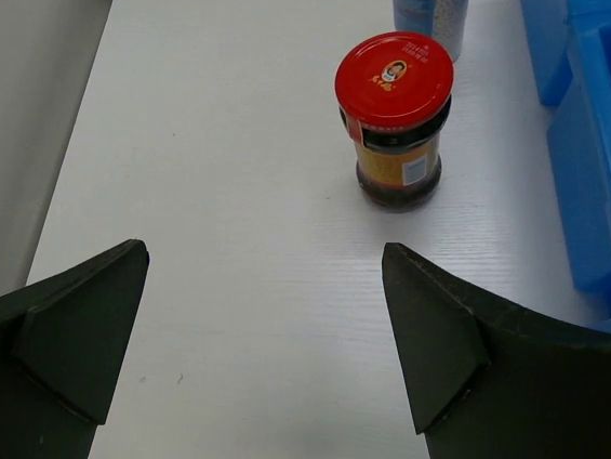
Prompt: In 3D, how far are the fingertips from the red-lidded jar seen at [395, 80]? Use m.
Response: 0.142 metres

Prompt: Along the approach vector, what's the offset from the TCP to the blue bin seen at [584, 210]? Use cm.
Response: 8.3 centimetres

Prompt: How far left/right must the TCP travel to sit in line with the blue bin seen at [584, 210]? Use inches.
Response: right by 7.8 inches

